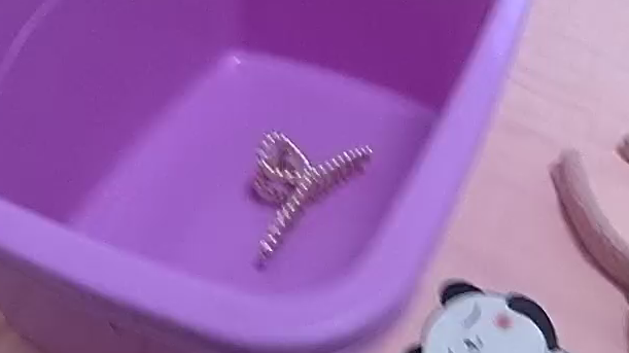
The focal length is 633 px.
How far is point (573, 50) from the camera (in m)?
0.55
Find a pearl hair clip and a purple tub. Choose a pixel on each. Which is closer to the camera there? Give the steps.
Pearl hair clip: pixel (301, 185), depth ≈ 41.1 cm
Purple tub: pixel (466, 144), depth ≈ 20.1 cm
Comparison: 20.1 < 41.1
Closer to the camera: purple tub
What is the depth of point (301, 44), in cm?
49.7
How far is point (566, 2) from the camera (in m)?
0.60
